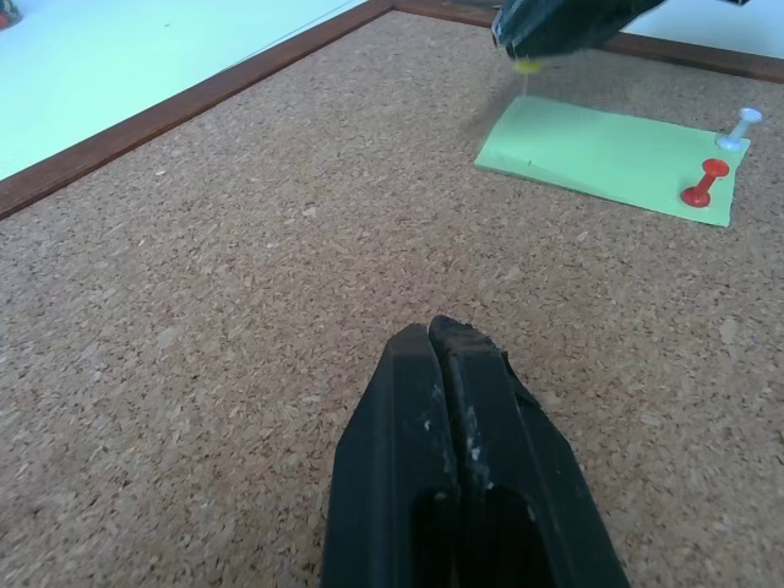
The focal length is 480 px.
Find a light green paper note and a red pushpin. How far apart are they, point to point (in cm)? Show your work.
Light green paper note: at (630, 159), depth ≈ 15.5 cm
Red pushpin: at (695, 196), depth ≈ 13.8 cm
Difference across the image ≈ 1.9 cm
Depth difference = 15.5 - 13.8 = 1.7 cm
Straight-line distance = √(difference across the image² + depth difference²) = √(1.9² + 1.7²) = 2.5 cm
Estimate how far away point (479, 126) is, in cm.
17.2
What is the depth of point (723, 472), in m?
0.087
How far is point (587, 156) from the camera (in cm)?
15.7
